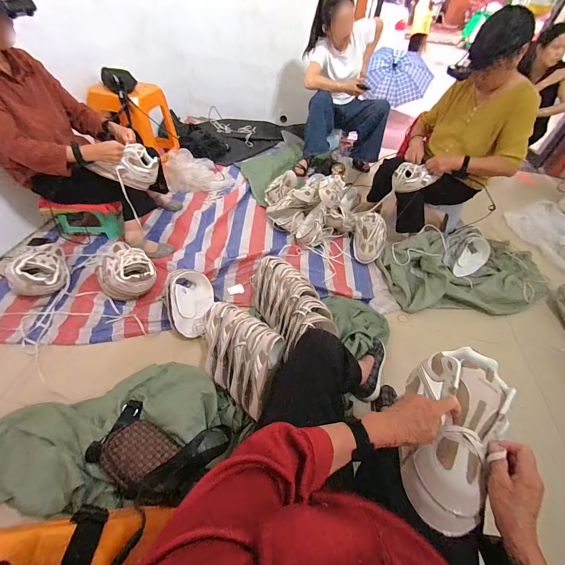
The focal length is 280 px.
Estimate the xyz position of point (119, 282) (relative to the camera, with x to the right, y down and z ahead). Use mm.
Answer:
(-623, 1, 1057)

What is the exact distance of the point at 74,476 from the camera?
0.712 metres

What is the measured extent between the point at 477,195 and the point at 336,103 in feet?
4.388

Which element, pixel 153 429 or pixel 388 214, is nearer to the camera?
pixel 153 429

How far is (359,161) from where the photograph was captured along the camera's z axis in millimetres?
2274

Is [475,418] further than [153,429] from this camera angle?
No

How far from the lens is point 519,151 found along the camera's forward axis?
117.1 centimetres

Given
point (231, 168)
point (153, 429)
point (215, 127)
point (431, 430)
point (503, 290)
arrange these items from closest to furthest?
point (431, 430)
point (153, 429)
point (503, 290)
point (231, 168)
point (215, 127)

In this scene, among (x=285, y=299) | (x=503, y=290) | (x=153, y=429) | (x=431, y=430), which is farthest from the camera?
(x=503, y=290)

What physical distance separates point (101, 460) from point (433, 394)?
0.785 meters

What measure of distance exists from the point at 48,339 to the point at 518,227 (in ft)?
8.353

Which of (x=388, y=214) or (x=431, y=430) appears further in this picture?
(x=388, y=214)

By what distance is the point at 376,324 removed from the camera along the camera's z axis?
1122mm

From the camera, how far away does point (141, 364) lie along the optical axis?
101.7cm

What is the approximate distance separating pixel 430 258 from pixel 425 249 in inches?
5.85

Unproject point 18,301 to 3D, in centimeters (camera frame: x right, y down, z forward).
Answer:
(-110.0, 7.9, 115.2)

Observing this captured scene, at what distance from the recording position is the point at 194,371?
91.2 centimetres

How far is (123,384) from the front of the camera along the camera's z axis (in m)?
0.895

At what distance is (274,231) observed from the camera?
1.583m

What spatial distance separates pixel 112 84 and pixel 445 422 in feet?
7.161

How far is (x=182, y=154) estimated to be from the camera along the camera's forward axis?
170.8 centimetres

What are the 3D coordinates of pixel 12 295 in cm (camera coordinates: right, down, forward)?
(-114.0, 5.5, 116.8)

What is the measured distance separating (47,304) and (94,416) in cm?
61.7
